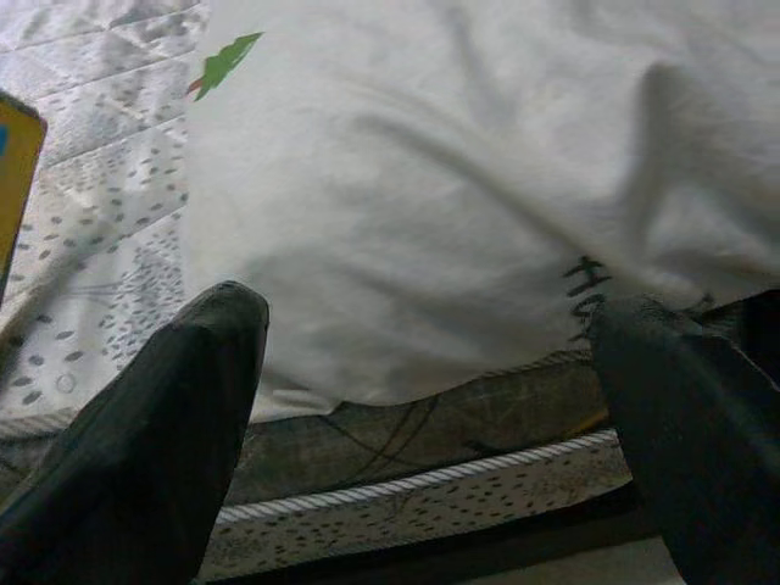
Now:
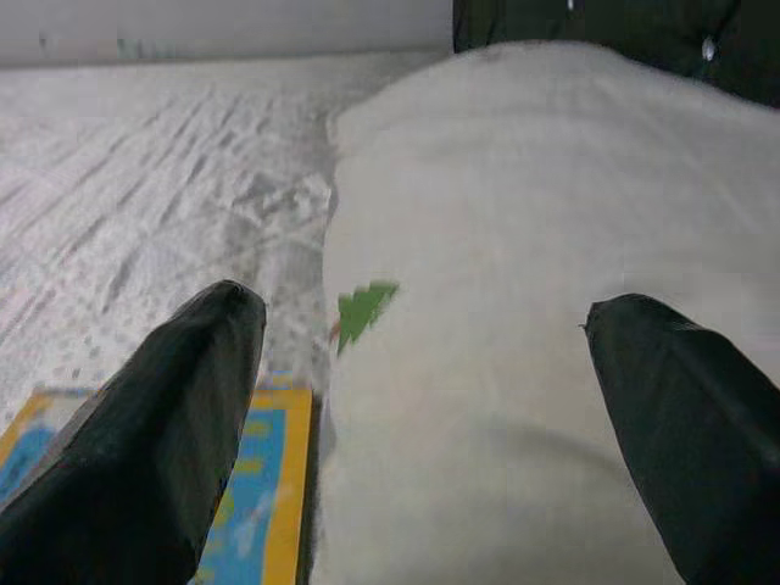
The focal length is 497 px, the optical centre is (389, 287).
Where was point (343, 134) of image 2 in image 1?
out of view
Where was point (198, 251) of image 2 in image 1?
[71, 68]
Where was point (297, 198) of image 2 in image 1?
[187, 24]
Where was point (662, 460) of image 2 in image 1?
on the gripper
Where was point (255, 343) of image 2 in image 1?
on the gripper
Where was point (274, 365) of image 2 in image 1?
[158, 167]
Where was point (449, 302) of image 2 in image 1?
[302, 35]
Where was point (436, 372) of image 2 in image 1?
[286, 90]
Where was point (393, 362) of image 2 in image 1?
[249, 94]
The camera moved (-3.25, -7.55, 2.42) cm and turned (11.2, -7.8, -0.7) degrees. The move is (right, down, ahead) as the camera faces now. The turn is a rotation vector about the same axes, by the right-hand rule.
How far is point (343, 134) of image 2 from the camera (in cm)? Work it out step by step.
Same point in image 1: out of view, so can't triangulate
Depth by eye: about 52.8 cm
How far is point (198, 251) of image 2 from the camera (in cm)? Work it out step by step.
Same point in image 1: (71, 68)
Lens distortion: small
Corrected for the turn = (71, 68) rotated by (-11.2, 7.8, 0.7) degrees = (176, 184)
Shift in y = 184 - 251 = -67 px
Pixels from centre = 184 - 287 = -103 px
Depth = (focal length * move down - pixels from centre * move ahead) / shift = (497 * (-7.55) - (-103) * 2.42) / (-67) = (-3752.35 - (-249.26)) / (-67) = -3503.09 / (-67) = 52.3 cm
